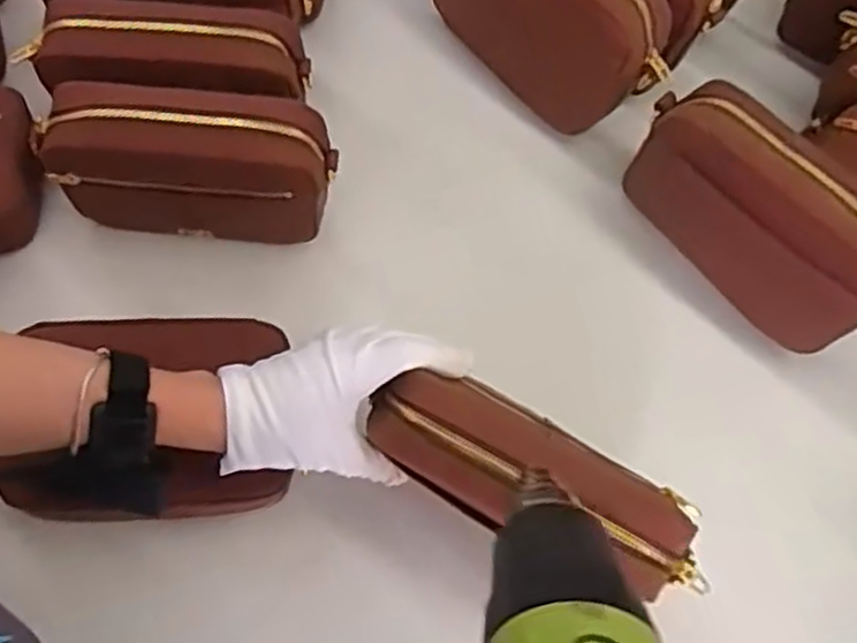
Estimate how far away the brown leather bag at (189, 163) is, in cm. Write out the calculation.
Endpoints: (37, 146), (334, 175)
Actual span ≈ 21.6 cm
Span in pixels = √((334 − 37)² + (175 − 146)²) = 298 px
Focal length ≈ 820 px
Depth = focal length × actual span ÷ span in pixels = 820 × 21.6 ÷ 298 = 59.4 cm
